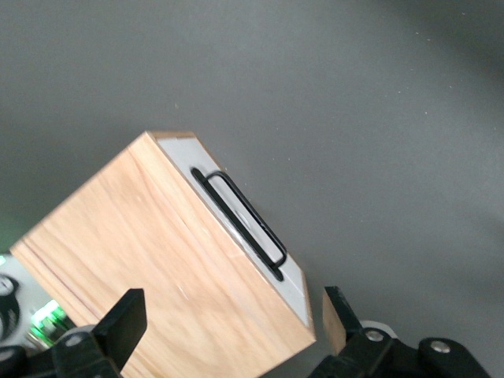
Question: What vertical correction in the tool frame aligns the tool tip with the black bar handle @ (203,180)?
Answer: up 5.6 centimetres

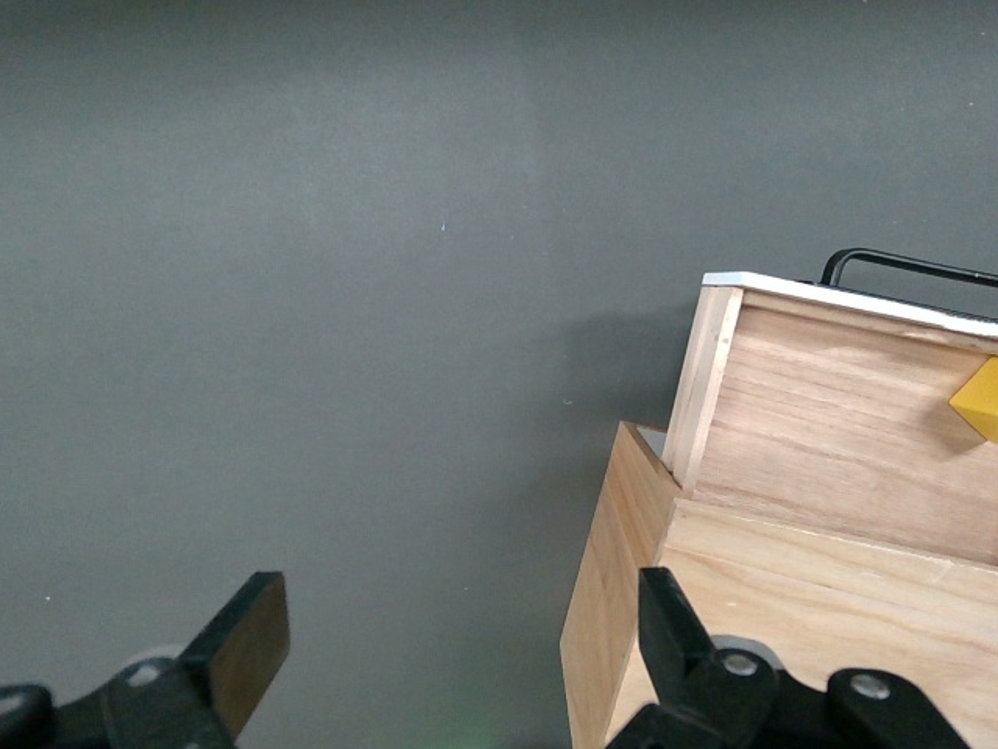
Question: What vertical correction in the tool frame aligns the tool tip with the yellow block @ (975,401)?
Answer: up 2.3 centimetres

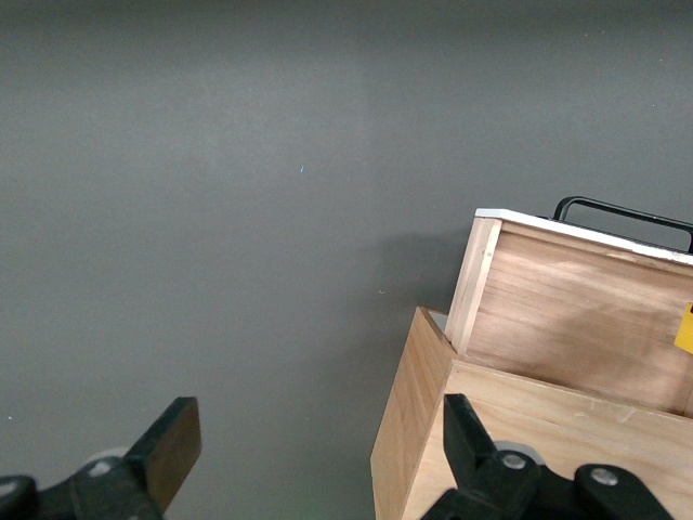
Question: What vertical correction in the tool frame aligns the tool tip with the black bar handle @ (561,210)?
Answer: up 9.4 centimetres

